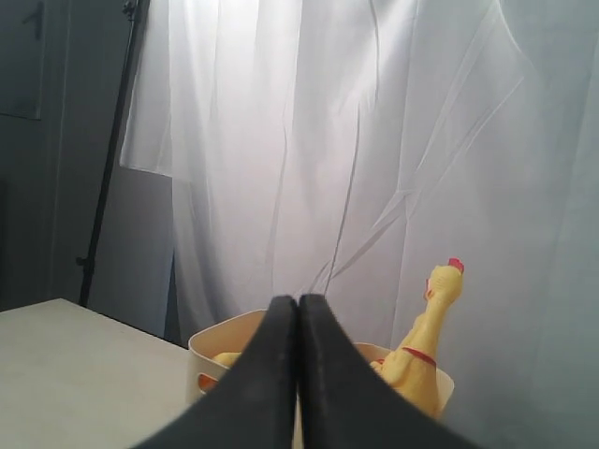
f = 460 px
The point at (21, 369) further away than the point at (265, 182)? Return a boolean.
Answer: false
